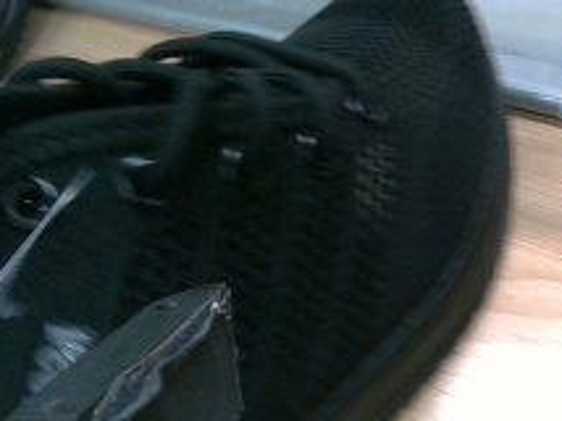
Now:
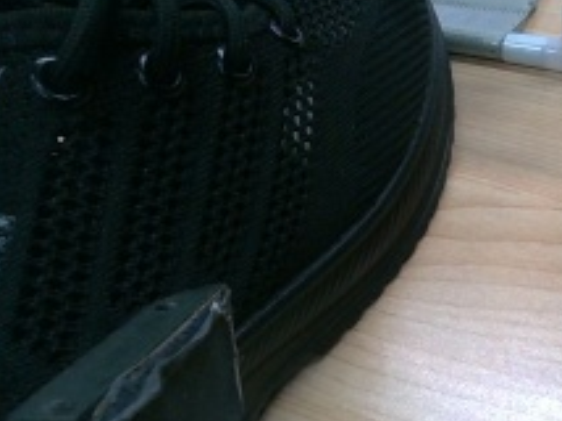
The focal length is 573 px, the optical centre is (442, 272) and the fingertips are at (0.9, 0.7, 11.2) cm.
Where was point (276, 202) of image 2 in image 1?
[350, 294]
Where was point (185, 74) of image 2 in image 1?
[277, 170]
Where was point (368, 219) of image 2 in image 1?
[430, 299]
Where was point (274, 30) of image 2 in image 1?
[348, 107]
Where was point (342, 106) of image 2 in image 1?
[415, 185]
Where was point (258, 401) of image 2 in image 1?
out of view
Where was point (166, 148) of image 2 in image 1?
[251, 249]
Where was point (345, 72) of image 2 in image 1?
[418, 148]
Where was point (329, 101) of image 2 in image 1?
[403, 180]
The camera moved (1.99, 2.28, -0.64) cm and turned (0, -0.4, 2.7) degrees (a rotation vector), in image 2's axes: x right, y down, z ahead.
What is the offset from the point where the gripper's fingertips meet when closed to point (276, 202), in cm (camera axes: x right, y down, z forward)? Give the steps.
Match in image 1: (350, 294)
Lens distortion: small
Corrected for the turn = (350, 294) rotated by (0, 0.4, -2.7) degrees = (355, 298)
Disparity in y = 298 - 202 = 96 px
Pixels from centre = 298 - 272 = 26 px
Depth = (focal length * move down - pixels from centre * move ahead) / disparity = (573 * 2.28 - 26 * (-0.64)) / 96 = (1306.44 - (-16.64)) / 96 = 1323.08 / 96 = 13.8 cm
Right of the camera = (x - centre x) * depth / focal length = (276 - 442) * 13.8 / 573 = -4.0 cm
Down from the camera = (y - centre y) * depth / focal length = (202 - 272) * 13.8 / 573 = -1.7 cm
From the fingertips = (right, down, depth) - fingertips = (-4.0, -1.7, 13.8) - (0.9, 0.7, 11.2) = (-4.9, -2.4, 2.6) cm
If I closed now, would that point be between the fingertips? no
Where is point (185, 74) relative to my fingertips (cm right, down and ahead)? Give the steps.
Match in image 1: (277, 170)
Lens distortion: small
Corrected for the turn = (277, 170) rotated by (0, 0.4, -2.7) degrees = (277, 178)
Disparity in y = 178 - 74 = 104 px
Pixels from centre = 178 - 272 = -94 px
Depth = (focal length * move down - pixels from centre * move ahead) / disparity = (573 * 2.28 - (-94) * (-0.64)) / 104 = (1306.44 - 60.16) / 104 = 1246.28 / 104 = 12.0 cm
Right of the camera = (x - centre x) * depth / focal length = (185 - 442) * 12.0 / 573 = -5.4 cm
Down from the camera = (y - centre y) * depth / focal length = (74 - 272) * 12.0 / 573 = -4.1 cm
From the fingertips = (right, down, depth) - fingertips = (-5.4, -4.1, 12.0) - (0.9, 0.7, 11.2) = (-6.3, -4.8, 0.8) cm
If I closed now, would that point be between the fingertips? no
